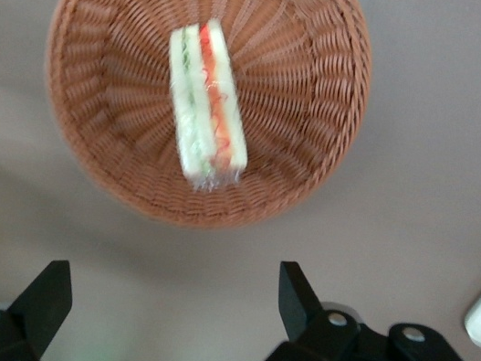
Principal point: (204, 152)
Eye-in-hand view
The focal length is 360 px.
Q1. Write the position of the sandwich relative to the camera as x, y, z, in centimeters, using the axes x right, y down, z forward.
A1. (0.3, -4.0, 28.6)

